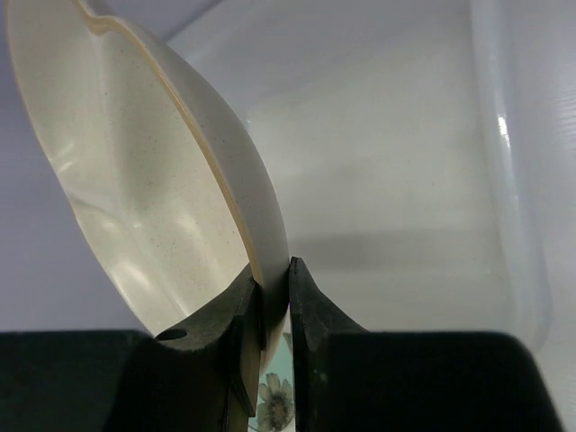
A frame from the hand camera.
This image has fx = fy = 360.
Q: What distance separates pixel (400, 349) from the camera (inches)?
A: Roughly 1.3 inches.
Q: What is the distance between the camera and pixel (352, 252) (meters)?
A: Roughly 0.424 meters.
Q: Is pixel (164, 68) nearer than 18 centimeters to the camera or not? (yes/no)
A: Yes.
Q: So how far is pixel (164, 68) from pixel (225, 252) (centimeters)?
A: Roughly 9.5 centimeters.
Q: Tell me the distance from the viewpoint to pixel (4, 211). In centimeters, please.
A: Roughly 65.2 centimeters.
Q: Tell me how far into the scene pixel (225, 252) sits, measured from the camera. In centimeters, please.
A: Roughly 18.4 centimeters.
